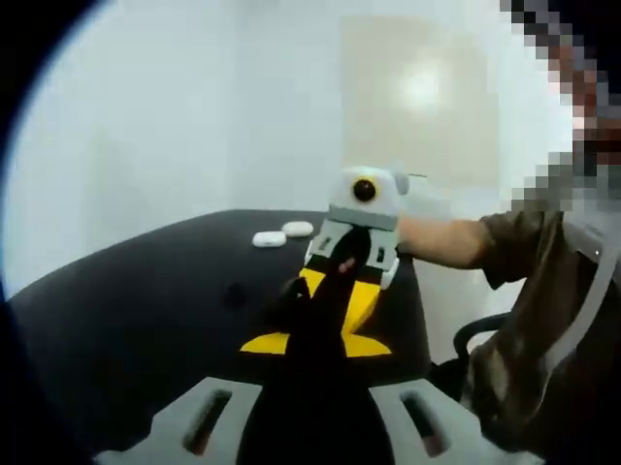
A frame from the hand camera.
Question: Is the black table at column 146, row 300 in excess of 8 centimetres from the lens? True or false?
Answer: true

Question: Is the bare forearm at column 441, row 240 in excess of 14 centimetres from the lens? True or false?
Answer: true

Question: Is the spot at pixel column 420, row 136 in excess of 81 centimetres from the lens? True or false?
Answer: false

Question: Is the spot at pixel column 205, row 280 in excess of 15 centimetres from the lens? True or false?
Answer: true

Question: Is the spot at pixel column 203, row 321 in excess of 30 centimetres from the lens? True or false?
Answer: false

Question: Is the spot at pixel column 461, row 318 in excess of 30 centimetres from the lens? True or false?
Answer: true

